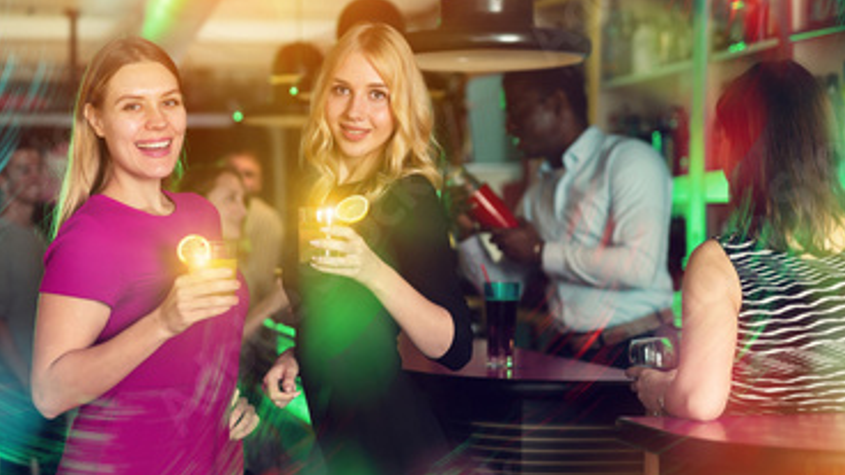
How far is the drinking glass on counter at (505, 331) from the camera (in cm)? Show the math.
Edge pixels: (502, 281), (502, 369)
Actual size ≈ 22.4 cm
Apparent size = 369 - 281 = 88 px
Focal length ≈ 1130 px
Depth = focal length * actual size / apparent size = 1130 * 22.4 / 88 = 287.6 cm
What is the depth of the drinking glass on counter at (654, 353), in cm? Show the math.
Edge pixels: (627, 353), (675, 353)
Actual size ≈ 9.3 cm
Apparent size = 675 - 627 = 48 px
Depth = focal length * actual size / apparent size = 1130 * 9.3 / 48 = 218.9 cm
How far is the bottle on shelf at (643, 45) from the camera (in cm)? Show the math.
Edge pixels: (644, 22), (644, 74)
Actual size ≈ 23.4 cm
Apparent size = 74 - 22 = 52 px
Depth = focal length * actual size / apparent size = 1130 * 23.4 / 52 = 508.5 cm
